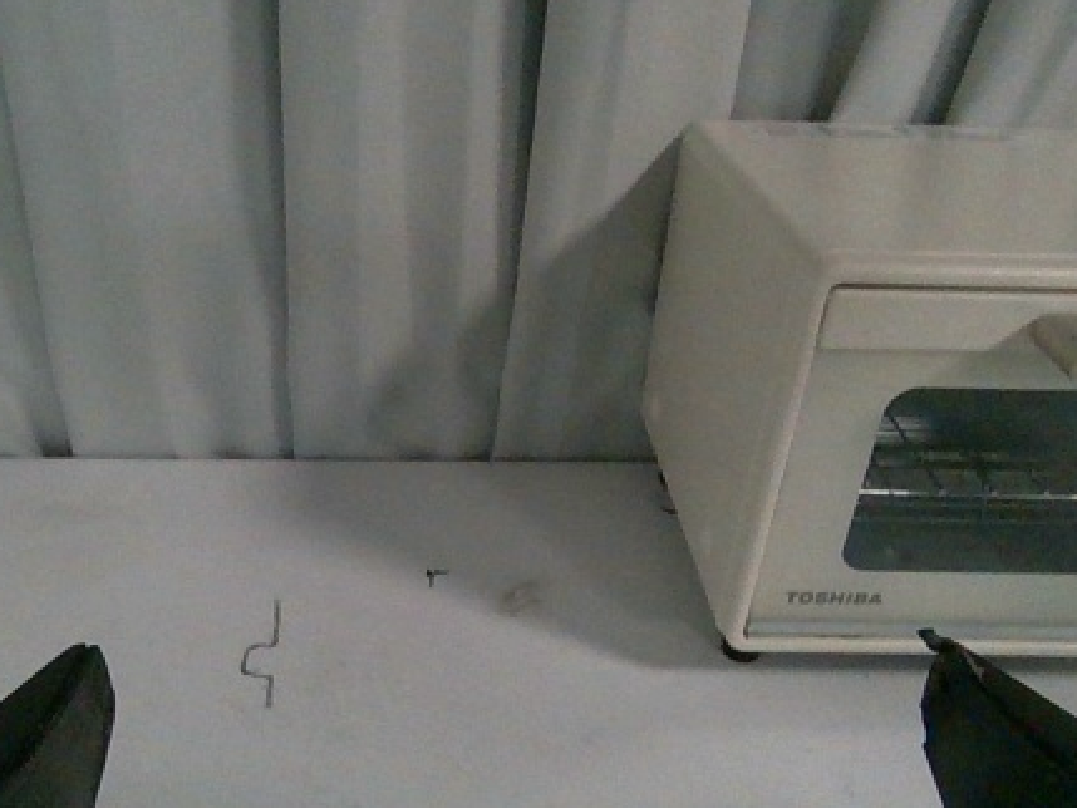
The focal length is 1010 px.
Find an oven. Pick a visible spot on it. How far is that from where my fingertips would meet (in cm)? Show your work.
Where the fingertips would meet: pixel (493, 654), depth ≈ 10.2 cm
Oven: pixel (935, 380), depth ≈ 36.1 cm
Forward = object depth − fingertip depth = 36.1 − 10.2 = 25.9 cm
Right of the fingertips ≈ 18.3 cm
Down from the fingertips ≈ -4.4 cm
Distance = √(forward² + right² + down²) = √(25.9² + 18.3² + (-4.4)²) = 32.0 cm
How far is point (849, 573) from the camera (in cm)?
41.2
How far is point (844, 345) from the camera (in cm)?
35.0
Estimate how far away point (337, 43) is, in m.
0.446
